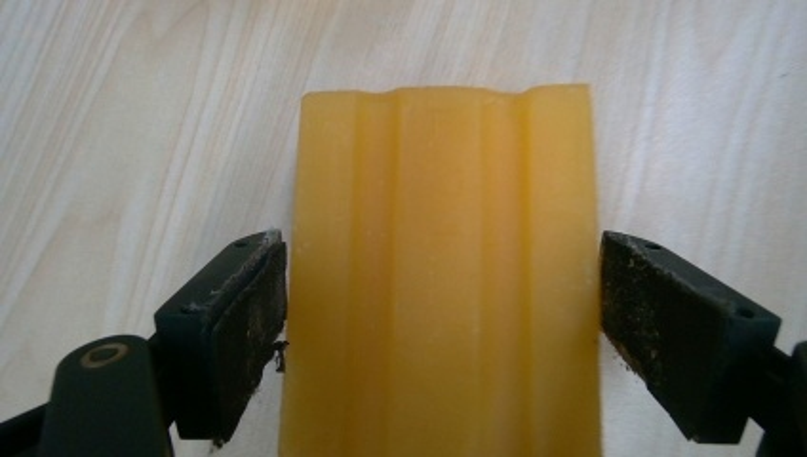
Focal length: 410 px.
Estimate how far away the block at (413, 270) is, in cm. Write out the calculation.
True size ≈ 6.1 cm
Edge pixels: (292, 270), (598, 270)
Size in the image = 598 − 292 = 306 px
Distance from the camera = focal length × true size / size in the image = 410 × 6.1 / 306 = 8.2 cm
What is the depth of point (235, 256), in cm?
8.2
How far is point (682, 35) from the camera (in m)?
0.12
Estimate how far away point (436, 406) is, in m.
0.08
